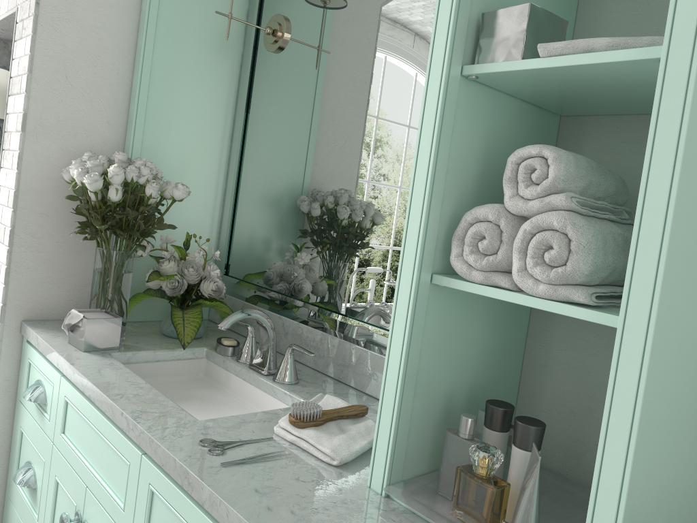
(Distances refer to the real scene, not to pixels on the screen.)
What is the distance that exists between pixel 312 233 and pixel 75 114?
96 cm

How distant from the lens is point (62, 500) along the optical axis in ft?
5.75

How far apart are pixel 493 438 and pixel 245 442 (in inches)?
21.7

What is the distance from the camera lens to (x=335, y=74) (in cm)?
209

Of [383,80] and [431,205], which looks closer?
[431,205]

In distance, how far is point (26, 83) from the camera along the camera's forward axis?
2.07 m

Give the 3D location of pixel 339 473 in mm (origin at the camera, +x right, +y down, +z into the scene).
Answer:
(-19, 504, 1279)

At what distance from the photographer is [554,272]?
3.30 feet

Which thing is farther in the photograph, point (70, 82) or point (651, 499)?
point (70, 82)

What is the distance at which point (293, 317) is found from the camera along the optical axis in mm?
2149

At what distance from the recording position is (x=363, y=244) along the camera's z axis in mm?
1926

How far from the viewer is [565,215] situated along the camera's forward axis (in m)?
1.01

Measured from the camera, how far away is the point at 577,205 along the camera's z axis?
40.4 inches

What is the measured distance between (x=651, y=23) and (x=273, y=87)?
1.43 m

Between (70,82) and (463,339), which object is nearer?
(463,339)

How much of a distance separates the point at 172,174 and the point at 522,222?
1657mm

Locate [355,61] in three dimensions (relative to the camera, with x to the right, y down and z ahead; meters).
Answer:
(0.02, -0.58, 2.02)

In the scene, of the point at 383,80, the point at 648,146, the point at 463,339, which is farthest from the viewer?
the point at 383,80

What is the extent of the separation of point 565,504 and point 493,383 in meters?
0.29

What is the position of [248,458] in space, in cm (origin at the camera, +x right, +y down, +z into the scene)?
(-21, 47, 128)

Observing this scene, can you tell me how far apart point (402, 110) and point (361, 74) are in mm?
245

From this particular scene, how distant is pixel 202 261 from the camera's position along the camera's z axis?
2326mm

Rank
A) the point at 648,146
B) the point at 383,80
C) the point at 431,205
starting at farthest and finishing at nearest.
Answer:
the point at 383,80 > the point at 431,205 > the point at 648,146
